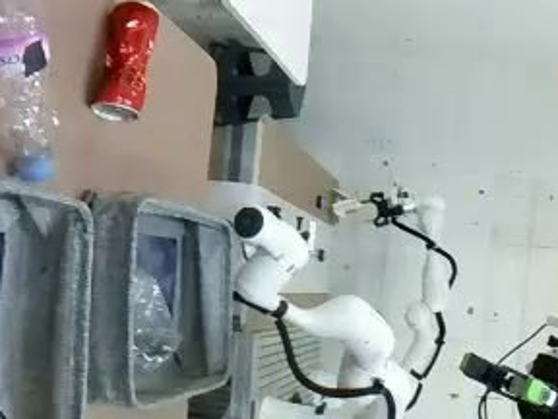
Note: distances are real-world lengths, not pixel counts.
Measured point to point, the point at (557, 127) and the point at (336, 94) are 120 cm apart.
The distance between the lens and the point at (336, 94) is 383 cm.
The camera's distance to the point at (516, 212) comes out to 352 cm.
The distance separating the point at (475, 121) and the point at (516, 212) is roughly 52 cm.
In camera coordinates, the point at (514, 204) has a depth of 353 cm.
The point at (475, 121) has a depth from the camera of 362 cm.
Relative to the camera, the point at (39, 101) sits at a depth of 57 cm.
